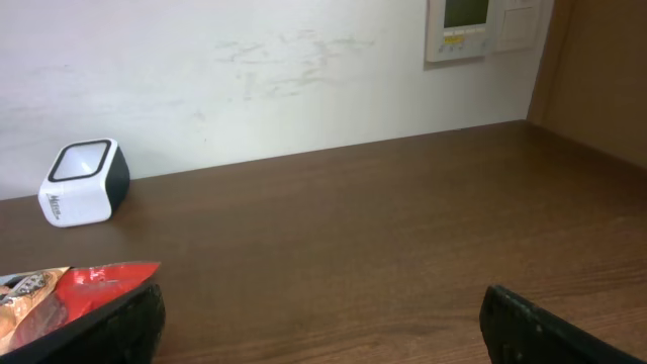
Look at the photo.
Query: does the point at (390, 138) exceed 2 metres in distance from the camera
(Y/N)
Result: N
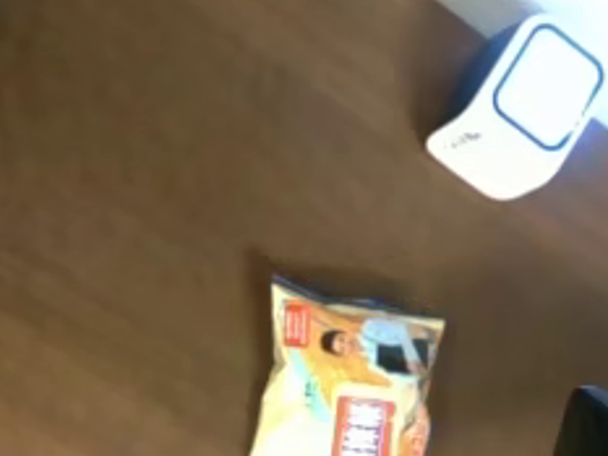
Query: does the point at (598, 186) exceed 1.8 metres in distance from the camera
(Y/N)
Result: N
